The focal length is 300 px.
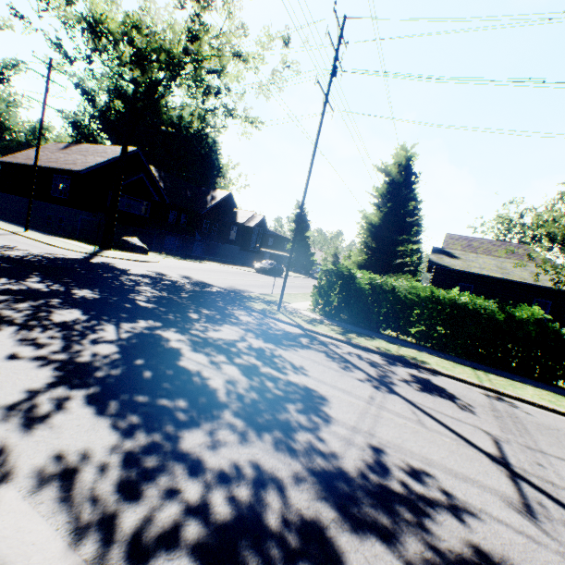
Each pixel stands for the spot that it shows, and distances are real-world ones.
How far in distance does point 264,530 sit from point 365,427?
2.59m

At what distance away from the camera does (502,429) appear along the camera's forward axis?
229 inches

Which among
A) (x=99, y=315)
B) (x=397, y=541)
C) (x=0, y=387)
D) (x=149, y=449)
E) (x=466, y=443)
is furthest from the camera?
(x=99, y=315)

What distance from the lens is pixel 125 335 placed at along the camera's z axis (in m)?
6.30

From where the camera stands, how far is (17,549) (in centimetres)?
200

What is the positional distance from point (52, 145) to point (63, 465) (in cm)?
4691

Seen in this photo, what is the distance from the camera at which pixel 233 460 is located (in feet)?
10.8

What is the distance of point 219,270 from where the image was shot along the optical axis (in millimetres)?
26170

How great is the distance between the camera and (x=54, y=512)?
2.30 meters

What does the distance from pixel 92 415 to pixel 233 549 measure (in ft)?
7.50

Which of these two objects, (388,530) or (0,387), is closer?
(388,530)

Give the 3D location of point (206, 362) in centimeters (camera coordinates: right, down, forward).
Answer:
(-150, 158, 585)

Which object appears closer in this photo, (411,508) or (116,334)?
(411,508)

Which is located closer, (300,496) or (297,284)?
(300,496)

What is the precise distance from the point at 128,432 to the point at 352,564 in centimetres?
260

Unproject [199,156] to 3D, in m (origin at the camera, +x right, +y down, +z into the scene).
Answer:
(-15.84, -23.90, 56.42)

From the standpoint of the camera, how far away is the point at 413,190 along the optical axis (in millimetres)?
18283

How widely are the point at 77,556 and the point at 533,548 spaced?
13.7ft

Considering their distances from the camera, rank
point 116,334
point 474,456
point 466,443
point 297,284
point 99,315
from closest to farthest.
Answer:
point 474,456 < point 466,443 < point 116,334 < point 99,315 < point 297,284

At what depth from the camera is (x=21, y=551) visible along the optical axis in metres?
2.00

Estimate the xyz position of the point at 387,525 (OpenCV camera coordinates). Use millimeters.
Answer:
(1031, 2380, 2881)

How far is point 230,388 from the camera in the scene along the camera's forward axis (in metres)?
4.95

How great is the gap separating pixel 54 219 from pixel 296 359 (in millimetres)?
32447
